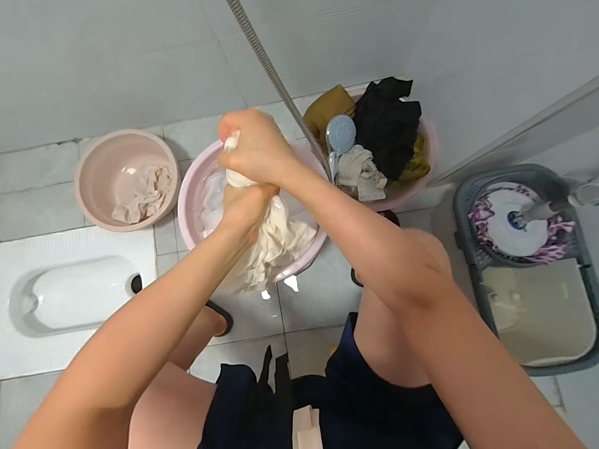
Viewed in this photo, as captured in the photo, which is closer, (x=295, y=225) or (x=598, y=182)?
(x=295, y=225)

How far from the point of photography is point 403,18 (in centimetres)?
61.8

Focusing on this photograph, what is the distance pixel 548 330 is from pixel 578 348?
65 millimetres

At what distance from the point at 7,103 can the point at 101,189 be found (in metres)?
0.535

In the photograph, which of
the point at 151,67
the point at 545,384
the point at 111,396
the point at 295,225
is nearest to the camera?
the point at 111,396

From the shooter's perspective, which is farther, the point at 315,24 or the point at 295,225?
the point at 315,24

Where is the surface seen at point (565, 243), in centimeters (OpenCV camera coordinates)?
(58.9, 4.3, 56.7)

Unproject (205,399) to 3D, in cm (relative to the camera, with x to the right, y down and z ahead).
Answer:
(-14.9, 27.7, 40.4)

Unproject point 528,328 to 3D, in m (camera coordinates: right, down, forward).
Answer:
(0.661, 0.300, 0.738)

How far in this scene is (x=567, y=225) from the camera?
1.835 ft

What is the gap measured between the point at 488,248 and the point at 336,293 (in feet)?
1.303

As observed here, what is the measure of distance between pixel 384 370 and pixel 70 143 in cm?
119.6

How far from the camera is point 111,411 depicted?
0.211 metres

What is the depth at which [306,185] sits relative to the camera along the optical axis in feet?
0.912

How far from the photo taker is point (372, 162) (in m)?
0.676

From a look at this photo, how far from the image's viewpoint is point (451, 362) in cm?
20.6

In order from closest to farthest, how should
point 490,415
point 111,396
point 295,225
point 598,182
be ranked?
point 490,415, point 111,396, point 295,225, point 598,182

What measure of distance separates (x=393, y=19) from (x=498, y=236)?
58.3 centimetres

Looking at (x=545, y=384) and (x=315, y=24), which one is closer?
(x=315, y=24)

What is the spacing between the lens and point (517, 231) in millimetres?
584

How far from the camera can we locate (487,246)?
0.566 meters

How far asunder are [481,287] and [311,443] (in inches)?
19.69

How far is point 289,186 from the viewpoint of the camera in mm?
282
